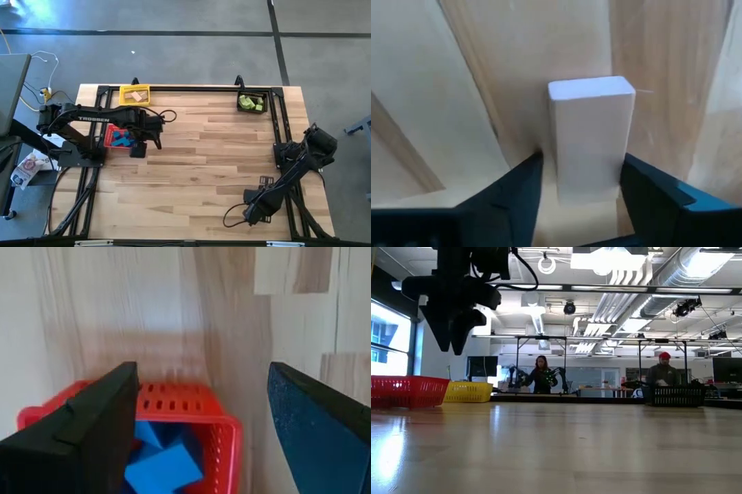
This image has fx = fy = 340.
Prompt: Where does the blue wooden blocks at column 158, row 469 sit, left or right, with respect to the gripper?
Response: Left

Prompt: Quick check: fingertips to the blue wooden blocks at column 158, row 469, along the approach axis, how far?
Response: 7.1cm

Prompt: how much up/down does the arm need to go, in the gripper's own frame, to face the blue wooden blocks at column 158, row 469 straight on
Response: Down 10.5cm

